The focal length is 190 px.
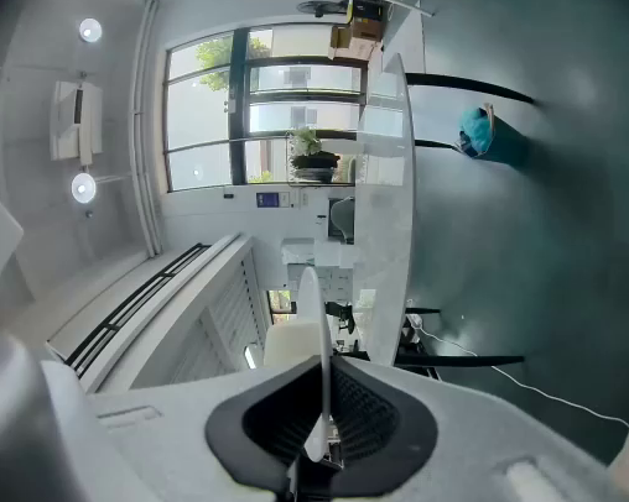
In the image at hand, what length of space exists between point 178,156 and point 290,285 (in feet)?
12.436

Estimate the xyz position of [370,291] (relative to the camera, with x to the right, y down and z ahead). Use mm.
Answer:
(241, 171, 767)

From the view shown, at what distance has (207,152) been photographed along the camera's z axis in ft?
11.513

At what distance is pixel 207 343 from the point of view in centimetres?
251.7

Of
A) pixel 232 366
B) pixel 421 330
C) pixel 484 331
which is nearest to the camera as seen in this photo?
pixel 484 331

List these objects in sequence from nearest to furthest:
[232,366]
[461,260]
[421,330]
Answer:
[461,260] → [421,330] → [232,366]

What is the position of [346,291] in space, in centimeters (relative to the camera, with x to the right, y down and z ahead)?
(66.9, 85.7, 388.9)

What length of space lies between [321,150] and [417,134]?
1154 millimetres

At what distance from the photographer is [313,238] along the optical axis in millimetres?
3898

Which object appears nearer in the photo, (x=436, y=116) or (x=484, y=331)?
(x=484, y=331)

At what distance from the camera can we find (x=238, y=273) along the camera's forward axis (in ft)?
12.745

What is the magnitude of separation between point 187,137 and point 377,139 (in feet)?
14.759

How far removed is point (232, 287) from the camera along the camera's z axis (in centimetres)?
358.1

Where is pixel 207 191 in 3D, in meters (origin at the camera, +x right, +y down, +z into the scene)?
(-2.220, -1.264, 3.606)

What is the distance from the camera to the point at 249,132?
11.169ft

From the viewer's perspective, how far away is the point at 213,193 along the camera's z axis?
11.873 ft

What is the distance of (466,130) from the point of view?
1.988ft

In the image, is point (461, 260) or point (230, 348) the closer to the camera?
point (461, 260)

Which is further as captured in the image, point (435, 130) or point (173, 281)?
point (173, 281)

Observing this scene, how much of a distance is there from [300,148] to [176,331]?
196.6cm

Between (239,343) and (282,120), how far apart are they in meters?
4.634

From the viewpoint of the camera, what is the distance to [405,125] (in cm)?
42.1

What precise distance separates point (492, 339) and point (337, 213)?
185.6 centimetres
